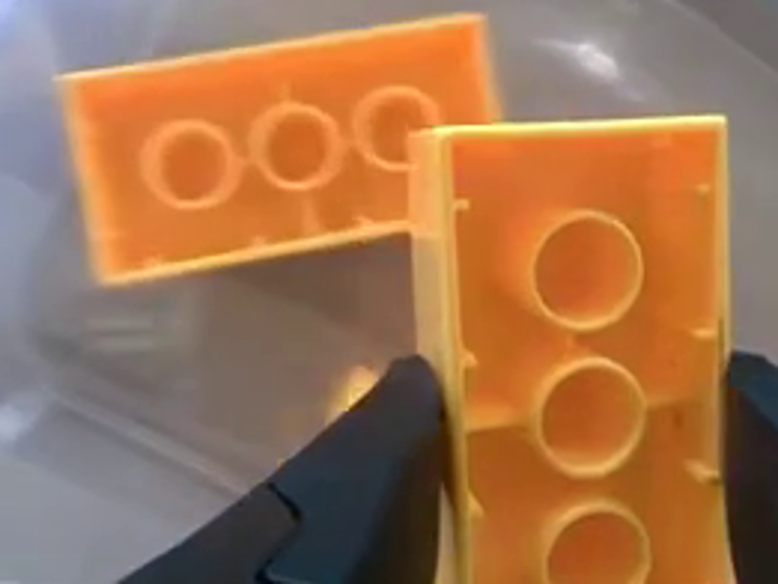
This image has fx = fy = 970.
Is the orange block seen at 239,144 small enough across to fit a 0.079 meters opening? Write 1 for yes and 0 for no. 1
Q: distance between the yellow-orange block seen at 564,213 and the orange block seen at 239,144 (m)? 0.069 meters
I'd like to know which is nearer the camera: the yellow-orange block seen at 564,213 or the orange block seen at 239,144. the yellow-orange block
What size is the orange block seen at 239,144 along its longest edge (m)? 0.064 meters
